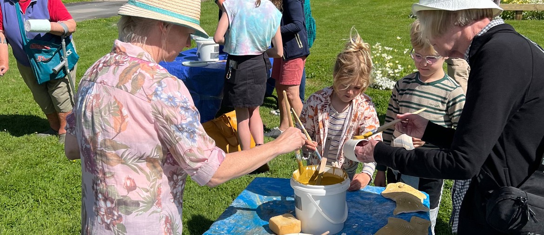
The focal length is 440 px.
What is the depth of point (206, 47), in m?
5.17
